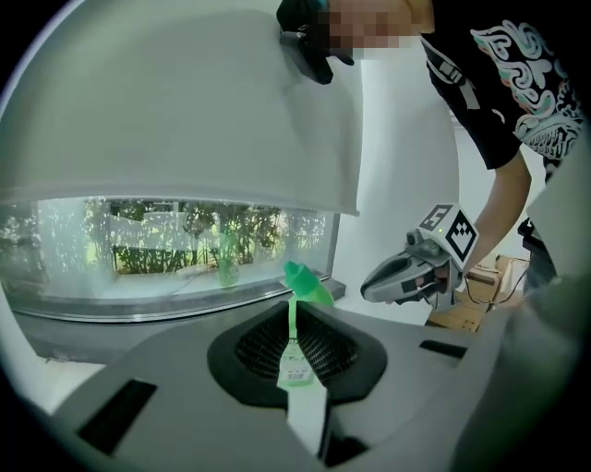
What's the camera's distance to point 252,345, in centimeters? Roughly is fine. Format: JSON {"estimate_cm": 7}
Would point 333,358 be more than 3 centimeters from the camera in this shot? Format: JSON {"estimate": true}
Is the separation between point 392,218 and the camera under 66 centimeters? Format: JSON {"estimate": true}
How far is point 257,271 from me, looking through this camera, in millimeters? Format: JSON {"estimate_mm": 416}
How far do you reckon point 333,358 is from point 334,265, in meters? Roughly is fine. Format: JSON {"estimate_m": 0.49}
